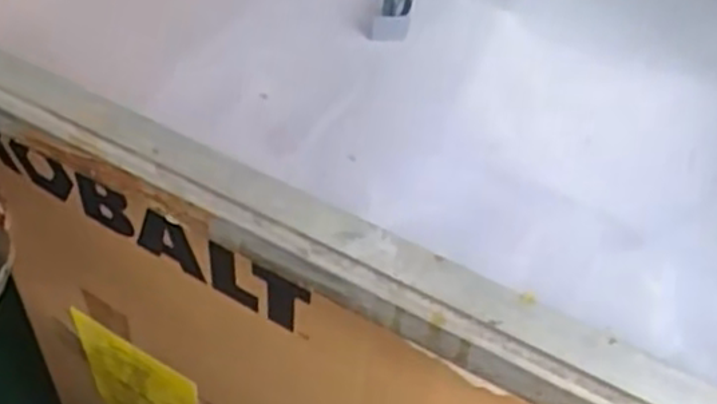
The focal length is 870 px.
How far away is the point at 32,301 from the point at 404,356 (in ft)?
1.342

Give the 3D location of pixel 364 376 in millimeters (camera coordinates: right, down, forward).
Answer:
(3, 105, 519)

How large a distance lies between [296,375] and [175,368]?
13.6 cm

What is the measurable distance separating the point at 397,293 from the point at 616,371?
10.4cm

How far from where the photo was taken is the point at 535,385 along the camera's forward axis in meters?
0.386

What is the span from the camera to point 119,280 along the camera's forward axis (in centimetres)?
61.1

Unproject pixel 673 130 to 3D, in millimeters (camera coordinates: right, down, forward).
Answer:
(203, -46, 568)

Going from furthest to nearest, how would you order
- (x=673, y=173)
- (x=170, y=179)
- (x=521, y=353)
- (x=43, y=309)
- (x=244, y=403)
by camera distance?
(x=43, y=309)
(x=244, y=403)
(x=673, y=173)
(x=170, y=179)
(x=521, y=353)

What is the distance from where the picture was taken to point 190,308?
576mm

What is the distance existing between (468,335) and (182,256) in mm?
213

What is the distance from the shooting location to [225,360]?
60.2 centimetres

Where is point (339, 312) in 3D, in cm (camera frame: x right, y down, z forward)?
(-1.1, 6.2, 48.0)

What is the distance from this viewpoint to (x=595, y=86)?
552mm

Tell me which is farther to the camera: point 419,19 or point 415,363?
point 419,19

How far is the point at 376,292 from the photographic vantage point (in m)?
0.410

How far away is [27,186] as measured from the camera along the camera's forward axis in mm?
602

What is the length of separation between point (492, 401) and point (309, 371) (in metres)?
0.134

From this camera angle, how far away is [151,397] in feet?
2.383

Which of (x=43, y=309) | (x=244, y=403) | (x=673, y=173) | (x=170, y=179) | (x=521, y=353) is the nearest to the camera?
(x=521, y=353)

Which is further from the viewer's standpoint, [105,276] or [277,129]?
[277,129]

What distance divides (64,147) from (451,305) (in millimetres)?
226

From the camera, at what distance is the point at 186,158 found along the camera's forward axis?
0.455 m

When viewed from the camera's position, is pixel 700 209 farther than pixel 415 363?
Yes
